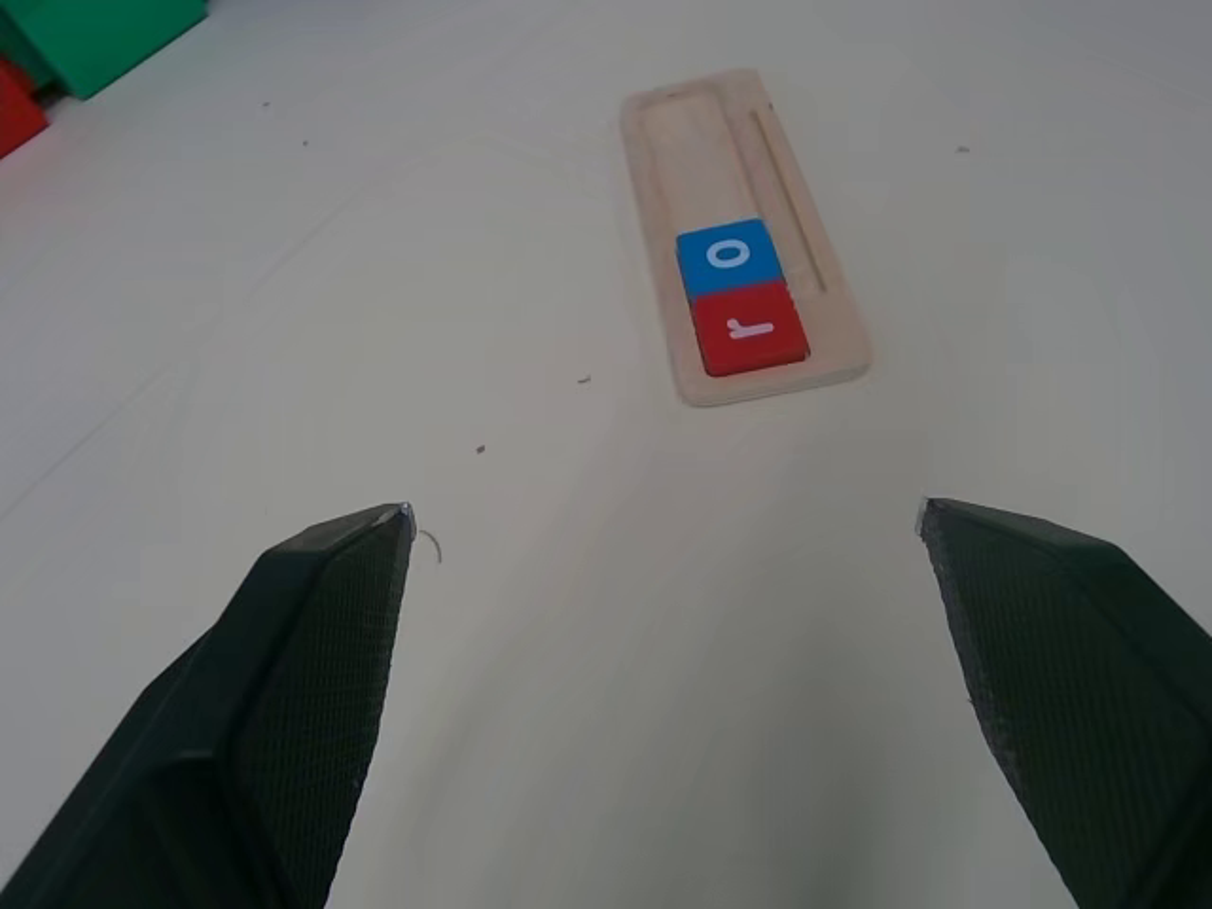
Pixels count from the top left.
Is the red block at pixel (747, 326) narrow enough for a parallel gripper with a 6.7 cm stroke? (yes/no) Yes
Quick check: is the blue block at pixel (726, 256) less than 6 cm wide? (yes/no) Yes
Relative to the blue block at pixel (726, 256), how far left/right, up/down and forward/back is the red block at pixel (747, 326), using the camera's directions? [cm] Right by 0.4 cm, down by 2.7 cm, back by 1.7 cm
